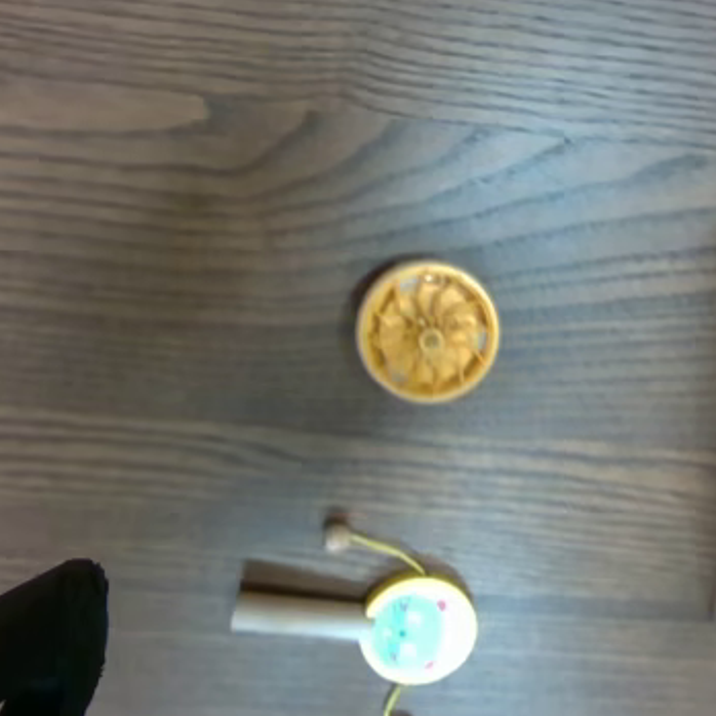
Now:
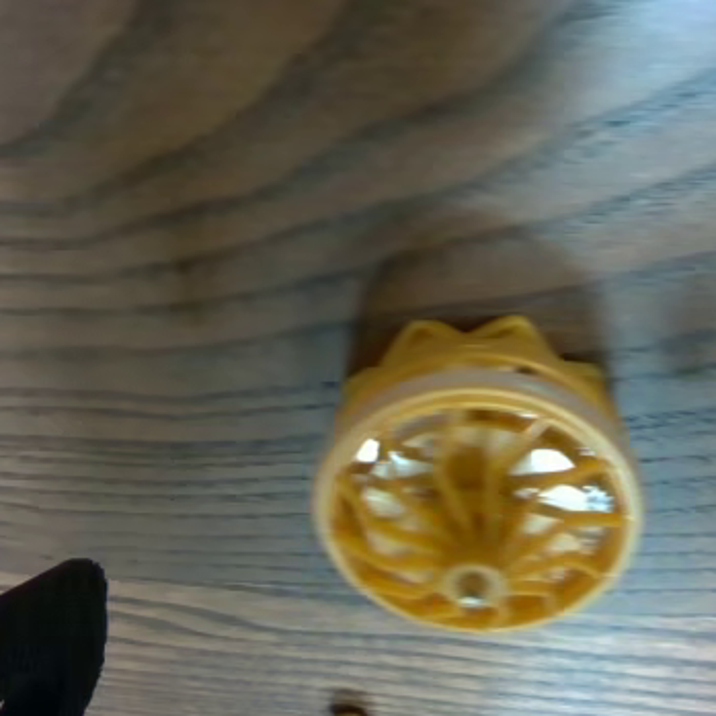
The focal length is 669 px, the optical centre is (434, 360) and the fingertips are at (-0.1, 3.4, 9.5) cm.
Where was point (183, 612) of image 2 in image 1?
[247, 447]
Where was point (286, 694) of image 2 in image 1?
[298, 514]
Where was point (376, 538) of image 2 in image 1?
[387, 339]
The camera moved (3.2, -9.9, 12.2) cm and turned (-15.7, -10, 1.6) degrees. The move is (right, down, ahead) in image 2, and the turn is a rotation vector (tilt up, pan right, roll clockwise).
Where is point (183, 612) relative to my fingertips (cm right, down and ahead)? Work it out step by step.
Same point in image 1: (247, 447)
Lens distortion: small
Without the rotation = (247, 447) rotated by (15.7, 10, -1.6) degrees = (369, 266)
Parallax in y = 266 - 612 = -346 px
Pixels from centre = 266 - 360 = -94 px
Depth = (focal length · move down - pixels from centre · move ahead) / parallax = (669 · (-9.9) - (-94) · 12.2) / (-346) = (-6623.1 - (-1146.8)) / (-346) = -5476.3 / (-346) = 15.8 cm
Right of the camera = (x - centre x) · depth / focal length = (183 - 434) · 15.8 / 669 = -5.9 cm
Down from the camera = (y - centre y) · depth / focal length = (612 - 360) · 15.8 / 669 = 6.0 cm
From the fingertips = (right, down, depth) - fingertips = (-5.9, 6.0, 15.8) - (-0.1, 3.4, 9.5) = (-5.8, 2.6, 6.3) cm
Between the fingers? no
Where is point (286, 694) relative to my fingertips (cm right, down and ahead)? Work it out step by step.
Same point in image 1: (298, 514)
Lens distortion: small
Without the rotation = (298, 514) rotated by (15.7, 10, -1.6) degrees = (421, 328)
Parallax in y = 328 - 694 = -366 px
Pixels from centre = 328 - 360 = -32 px
Depth = (focal length · move down - pixels from centre · move ahead) / parallax = (669 · (-9.9) - (-32) · 12.2) / (-366) = (-6623.1 - (-390.4)) / (-366) = -6232.7 / (-366) = 17.0 cm
Right of the camera = (x - centre x) · depth / focal length = (286 - 434) · 17.0 / 669 = -3.8 cm
Down from the camera = (y - centre y) · depth / focal length = (694 - 360) · 17.0 / 669 = 8.5 cm
From the fingertips = (right, down, depth) - fingertips = (-3.8, 8.5, 17.0) - (-0.1, 3.4, 9.5) = (-3.7, 5.1, 7.5) cm
Between the fingers? no
